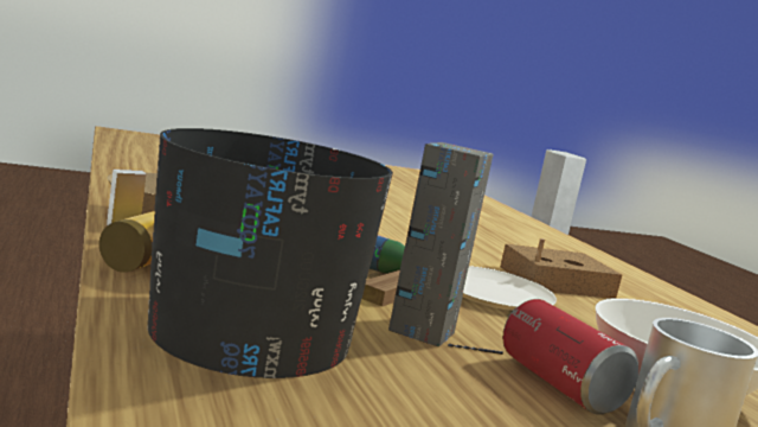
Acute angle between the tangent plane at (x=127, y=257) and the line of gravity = 0 deg
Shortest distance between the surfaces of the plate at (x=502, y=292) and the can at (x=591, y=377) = 12.0 cm
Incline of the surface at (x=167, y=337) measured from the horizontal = 86 deg
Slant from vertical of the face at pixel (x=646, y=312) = 19 deg
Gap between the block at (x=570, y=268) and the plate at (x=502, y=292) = 0.6 cm
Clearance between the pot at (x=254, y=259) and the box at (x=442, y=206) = 4.7 cm
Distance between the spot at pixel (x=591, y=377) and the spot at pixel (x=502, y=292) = 34.2 cm
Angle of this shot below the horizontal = 11 deg
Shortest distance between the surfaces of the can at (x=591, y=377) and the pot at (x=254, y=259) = 14.9 cm
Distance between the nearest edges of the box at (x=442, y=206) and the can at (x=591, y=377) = 5.5 cm
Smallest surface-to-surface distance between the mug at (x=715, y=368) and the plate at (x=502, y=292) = 23.6 cm
